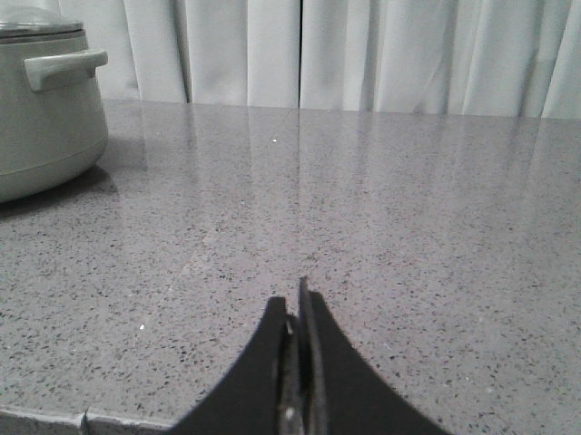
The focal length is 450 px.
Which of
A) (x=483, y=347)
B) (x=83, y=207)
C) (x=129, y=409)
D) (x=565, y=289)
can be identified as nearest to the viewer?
(x=129, y=409)

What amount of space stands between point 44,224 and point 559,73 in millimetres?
722

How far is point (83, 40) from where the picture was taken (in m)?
0.409

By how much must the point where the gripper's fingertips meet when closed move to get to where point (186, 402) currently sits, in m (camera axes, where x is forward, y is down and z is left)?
(0.086, 0.056, 0.048)

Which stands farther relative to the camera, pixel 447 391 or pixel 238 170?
pixel 238 170

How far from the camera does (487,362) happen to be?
22.7 cm

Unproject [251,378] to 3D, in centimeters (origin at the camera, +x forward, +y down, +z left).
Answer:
(7.6, 2.9, 0.6)

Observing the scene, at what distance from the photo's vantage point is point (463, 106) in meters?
0.728

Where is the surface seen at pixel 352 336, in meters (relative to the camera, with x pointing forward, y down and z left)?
(0.243, 0.070, -0.035)

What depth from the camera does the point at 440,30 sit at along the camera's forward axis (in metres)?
0.680

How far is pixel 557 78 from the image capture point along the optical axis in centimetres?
68.9

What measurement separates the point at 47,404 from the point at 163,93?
2.173ft

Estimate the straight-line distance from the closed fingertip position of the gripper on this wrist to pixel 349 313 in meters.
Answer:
0.151

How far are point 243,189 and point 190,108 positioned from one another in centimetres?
37.8

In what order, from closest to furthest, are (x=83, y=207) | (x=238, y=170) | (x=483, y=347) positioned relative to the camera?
(x=483, y=347) → (x=83, y=207) → (x=238, y=170)

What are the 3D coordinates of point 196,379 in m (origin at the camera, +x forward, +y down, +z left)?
(0.215, 0.082, 0.044)

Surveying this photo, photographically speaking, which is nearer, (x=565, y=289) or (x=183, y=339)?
(x=183, y=339)

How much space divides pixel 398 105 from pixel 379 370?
593 millimetres

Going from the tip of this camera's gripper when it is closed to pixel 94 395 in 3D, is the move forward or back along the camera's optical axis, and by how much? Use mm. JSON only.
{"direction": "forward", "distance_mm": 89}

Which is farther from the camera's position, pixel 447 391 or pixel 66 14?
pixel 66 14

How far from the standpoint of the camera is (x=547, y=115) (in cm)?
71.5

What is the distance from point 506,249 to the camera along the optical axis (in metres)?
0.332

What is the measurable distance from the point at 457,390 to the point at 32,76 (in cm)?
36.0

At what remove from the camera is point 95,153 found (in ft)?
1.418

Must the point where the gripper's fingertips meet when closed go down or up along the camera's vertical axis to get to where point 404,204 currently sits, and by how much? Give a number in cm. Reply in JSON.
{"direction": "up", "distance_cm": 3.4}

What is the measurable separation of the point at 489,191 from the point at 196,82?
52.6cm

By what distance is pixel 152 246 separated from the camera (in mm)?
330
